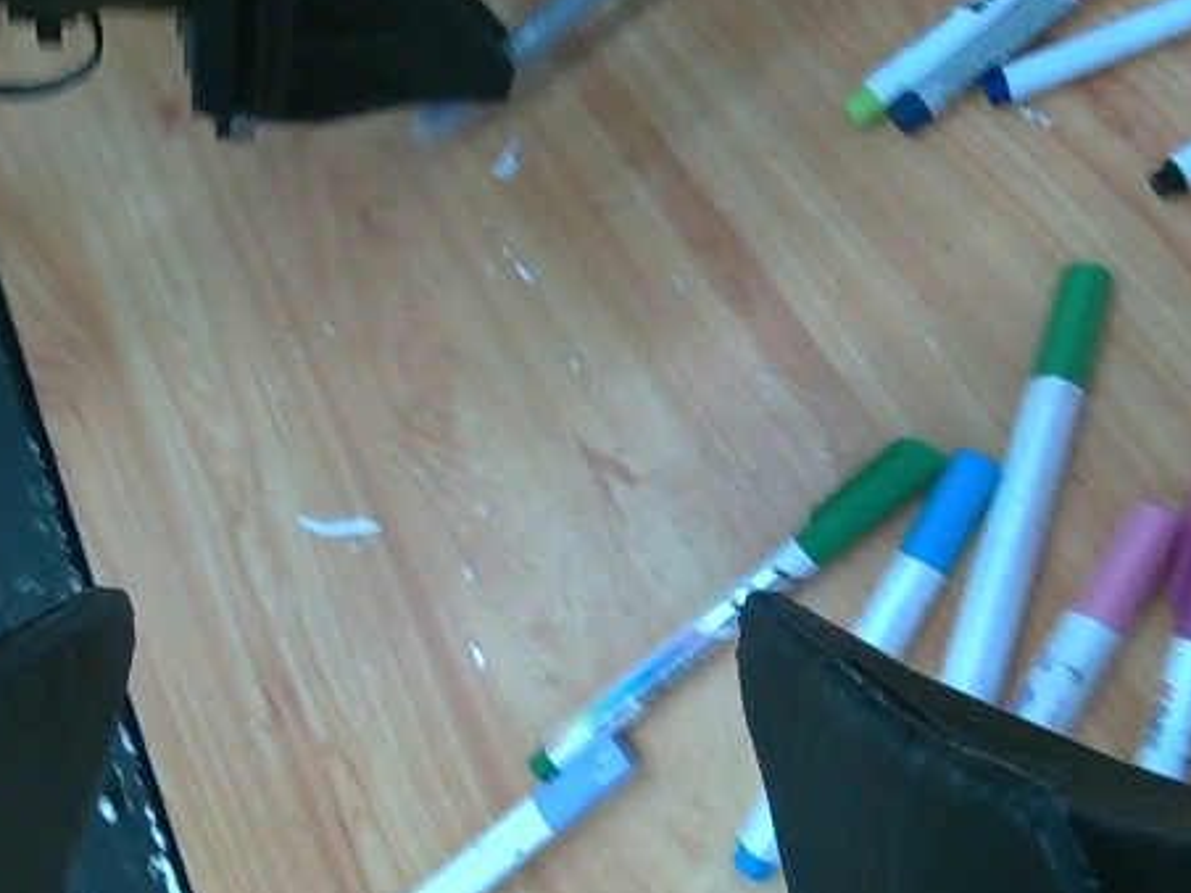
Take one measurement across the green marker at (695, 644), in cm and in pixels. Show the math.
Physical size ≈ 14.0 cm
Edges: (538, 778), (930, 446)
Apparent size = √((930 − 538)² + (778 − 446)²) = 514 px
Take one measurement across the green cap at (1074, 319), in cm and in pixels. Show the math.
Physical size ≈ 3.0 cm
Edges: (1060, 379), (1089, 264)
Apparent size = √((1089 − 1060)² + (379 − 264)²) = 119 px
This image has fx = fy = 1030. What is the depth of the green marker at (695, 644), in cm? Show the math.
Distance = focal length × physical size ÷ apparent size = 1030 × 14.0 ÷ 514 = 28.1 cm
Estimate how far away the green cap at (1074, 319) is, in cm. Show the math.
Distance = focal length × physical size ÷ apparent size = 1030 × 3.0 ÷ 119 = 26.0 cm
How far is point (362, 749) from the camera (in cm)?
33.5
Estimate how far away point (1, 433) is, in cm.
45.2
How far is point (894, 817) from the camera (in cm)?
9.7
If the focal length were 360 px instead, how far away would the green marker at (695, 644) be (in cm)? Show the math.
Distance = focal length × physical size ÷ apparent size = 360 × 14.0 ÷ 514 = 9.8 cm
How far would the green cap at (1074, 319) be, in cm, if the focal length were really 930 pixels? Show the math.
Distance = focal length × physical size ÷ apparent size = 930 × 3.0 ÷ 119 = 23.4 cm
